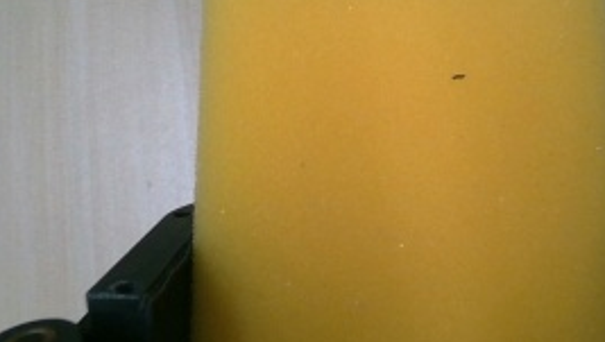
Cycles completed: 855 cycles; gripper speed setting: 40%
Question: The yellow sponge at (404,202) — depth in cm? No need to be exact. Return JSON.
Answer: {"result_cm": 7}

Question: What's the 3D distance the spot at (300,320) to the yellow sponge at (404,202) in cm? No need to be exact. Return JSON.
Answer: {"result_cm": 2}

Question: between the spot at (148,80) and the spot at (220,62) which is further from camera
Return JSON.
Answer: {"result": "spot at (148,80)"}

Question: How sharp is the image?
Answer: It is somewhat soft and grainy, with little fine detail.

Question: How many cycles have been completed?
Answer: 855 cycles

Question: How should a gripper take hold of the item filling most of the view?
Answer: Close on it slowly and with light force, in case it is soft.

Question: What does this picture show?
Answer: A close-up of a large yellow-orange surface with a small dark speck on it, next to a pale background and a black mechanical part at the lower left.

